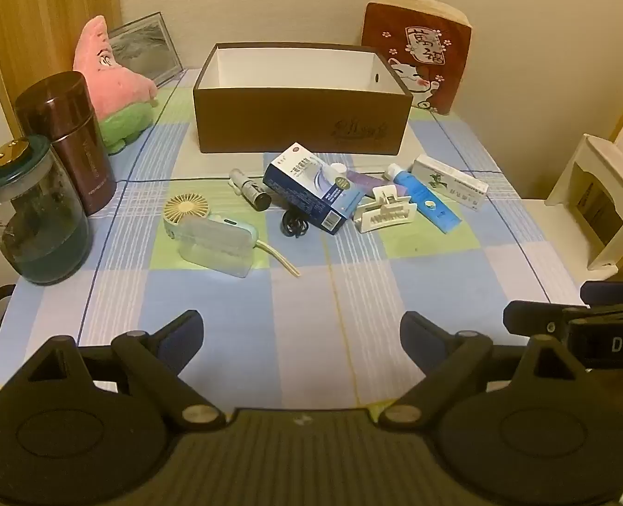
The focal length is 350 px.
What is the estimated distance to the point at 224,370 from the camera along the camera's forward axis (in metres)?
0.319

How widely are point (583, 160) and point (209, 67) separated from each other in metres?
1.149

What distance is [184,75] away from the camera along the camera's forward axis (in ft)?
2.426

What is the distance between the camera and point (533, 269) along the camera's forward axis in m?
0.435

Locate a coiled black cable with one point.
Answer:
(295,225)

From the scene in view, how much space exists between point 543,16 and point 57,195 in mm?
1289

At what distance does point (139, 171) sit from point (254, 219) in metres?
0.223

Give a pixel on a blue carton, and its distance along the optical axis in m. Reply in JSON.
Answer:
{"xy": [311, 188], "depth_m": 0.423}

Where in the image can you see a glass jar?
(33, 220)

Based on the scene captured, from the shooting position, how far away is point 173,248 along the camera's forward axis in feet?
1.352

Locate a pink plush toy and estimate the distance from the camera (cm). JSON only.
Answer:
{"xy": [112, 81], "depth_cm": 44.7}

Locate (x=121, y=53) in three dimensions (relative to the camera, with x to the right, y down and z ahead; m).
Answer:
(-0.401, -0.416, 0.563)

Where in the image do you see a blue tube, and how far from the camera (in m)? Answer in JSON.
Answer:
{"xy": [427, 199], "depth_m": 0.499}

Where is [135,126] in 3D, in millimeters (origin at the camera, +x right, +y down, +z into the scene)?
(-308, -218, 523)

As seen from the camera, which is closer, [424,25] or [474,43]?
[424,25]

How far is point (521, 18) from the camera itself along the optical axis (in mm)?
727

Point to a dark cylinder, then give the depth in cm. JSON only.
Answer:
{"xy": [251, 190], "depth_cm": 46.5}

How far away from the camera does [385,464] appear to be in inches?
1.87

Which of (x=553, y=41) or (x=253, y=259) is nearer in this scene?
(x=253, y=259)

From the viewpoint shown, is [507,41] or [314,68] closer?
[314,68]

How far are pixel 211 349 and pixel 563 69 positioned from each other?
1354 millimetres

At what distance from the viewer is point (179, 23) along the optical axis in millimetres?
671

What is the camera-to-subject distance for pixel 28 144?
10.58 inches
